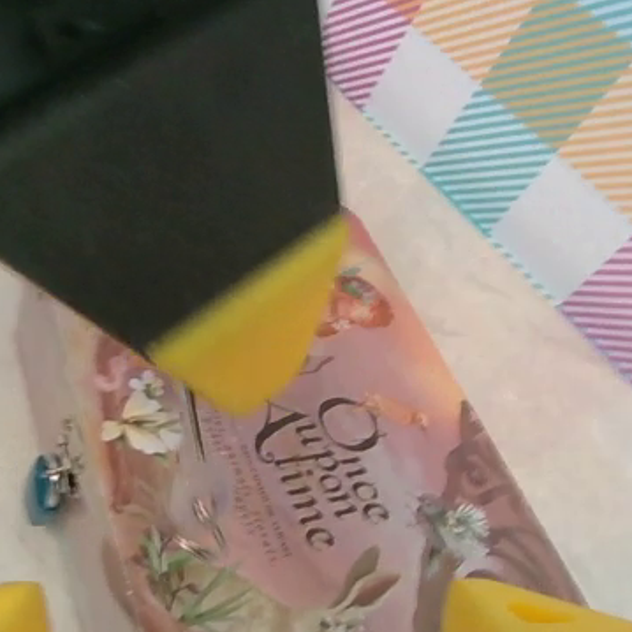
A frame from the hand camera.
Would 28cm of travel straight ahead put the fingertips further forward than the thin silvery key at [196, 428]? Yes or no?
Yes.

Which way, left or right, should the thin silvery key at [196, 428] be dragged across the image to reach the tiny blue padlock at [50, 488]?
left

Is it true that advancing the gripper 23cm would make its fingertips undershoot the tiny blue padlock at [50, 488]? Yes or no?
No.

